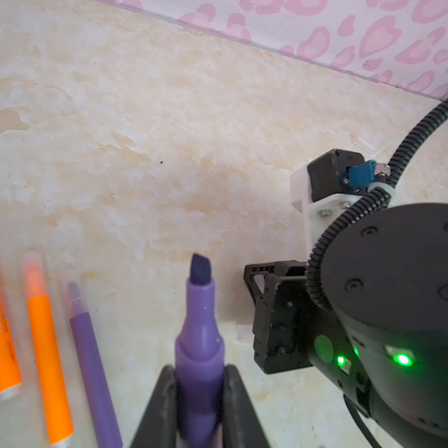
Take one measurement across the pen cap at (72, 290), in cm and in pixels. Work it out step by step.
Actual size ≈ 3.9 cm
Edges: (66, 267), (78, 314)
Size in the image = √((78 − 66)² + (314 − 267)²) = 49 px
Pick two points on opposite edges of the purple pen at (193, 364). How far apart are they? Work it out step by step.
Actual size ≈ 1.3 cm
Edges: (175, 364), (224, 364)
Size in the image = 224 − 175 = 49 px
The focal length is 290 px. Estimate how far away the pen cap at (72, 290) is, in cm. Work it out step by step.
Depth = focal length × actual size ÷ size in the image = 290 × 3.9 ÷ 49 = 23.1 cm
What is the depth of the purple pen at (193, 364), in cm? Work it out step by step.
Depth = focal length × actual size ÷ size in the image = 290 × 1.3 ÷ 49 = 7.7 cm
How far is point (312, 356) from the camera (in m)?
0.188
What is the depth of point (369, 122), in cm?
51.2
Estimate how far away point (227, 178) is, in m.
0.350
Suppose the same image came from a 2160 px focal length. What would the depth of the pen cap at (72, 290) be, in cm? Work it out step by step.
Depth = focal length × actual size ÷ size in the image = 2160 × 3.9 ÷ 49 = 171.9 cm
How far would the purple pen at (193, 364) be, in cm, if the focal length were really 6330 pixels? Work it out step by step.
Depth = focal length × actual size ÷ size in the image = 6330 × 1.3 ÷ 49 = 167.9 cm
